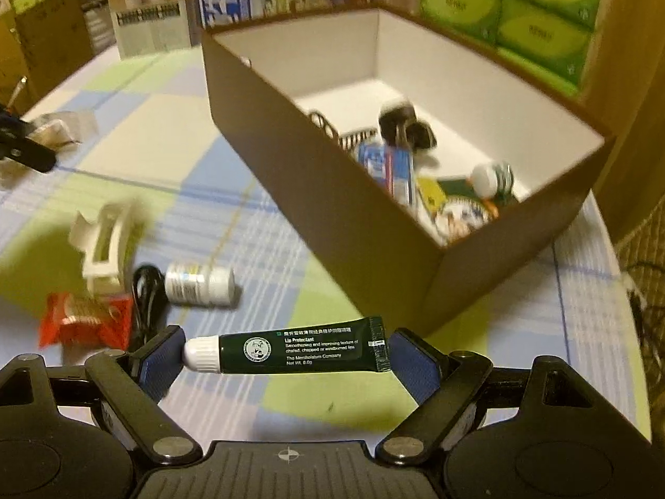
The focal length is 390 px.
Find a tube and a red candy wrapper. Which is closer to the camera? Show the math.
Tube: pixel (348, 346), depth: about 13.6 cm
Red candy wrapper: pixel (85, 320), depth: about 24.1 cm
Depths: 13.6 < 24.1
Closer: tube
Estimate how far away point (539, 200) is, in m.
0.201
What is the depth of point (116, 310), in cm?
27.0
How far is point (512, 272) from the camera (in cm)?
28.7
